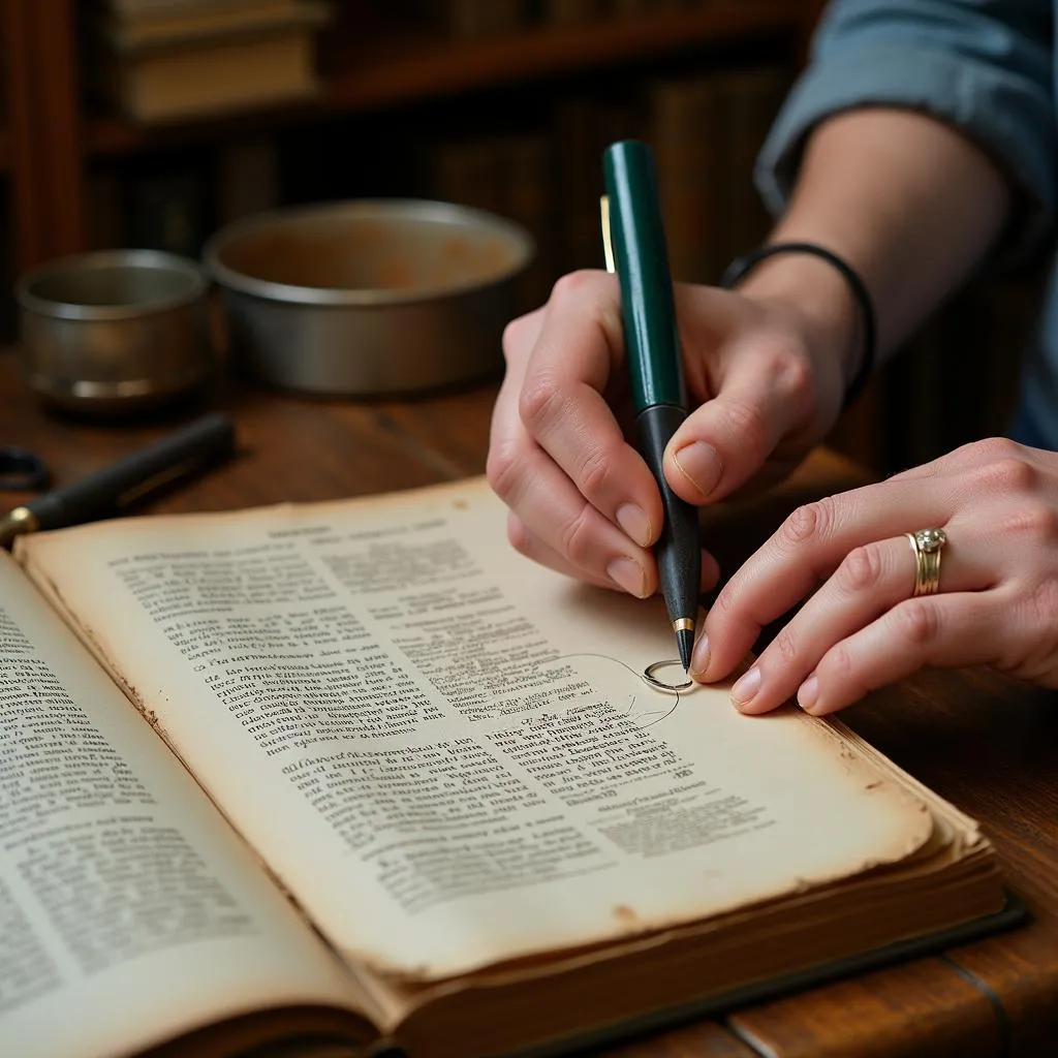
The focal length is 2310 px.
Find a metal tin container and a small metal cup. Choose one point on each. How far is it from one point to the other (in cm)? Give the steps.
Metal tin container: pixel (369, 294), depth ≈ 87.6 cm
Small metal cup: pixel (115, 328), depth ≈ 85.3 cm
Offset across the image ≈ 9.4 cm
Depth offset = 87.6 - 85.3 = 2.3 cm
Distance = sqrt(offset across the image^2 + depth offset^2) = sqrt(9.4^2 + 2.3^2) = 9.7 cm
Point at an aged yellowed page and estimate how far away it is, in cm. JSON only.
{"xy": [458, 729], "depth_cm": 63.6}
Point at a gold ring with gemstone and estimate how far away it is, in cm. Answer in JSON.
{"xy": [927, 559], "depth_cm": 64.0}
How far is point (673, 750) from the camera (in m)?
0.626
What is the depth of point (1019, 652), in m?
0.641
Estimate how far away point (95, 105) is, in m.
1.194
